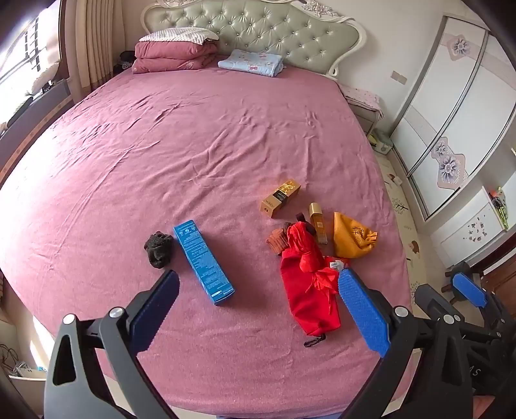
The nearer to the camera, of the slim box at (215,284) and the pink bedspread at (154,151), is the slim box.
The real-world width of the slim box at (215,284) is close to 46mm.
The distance of the slim box at (215,284) from the pink bedspread at (154,151) is about 482mm.
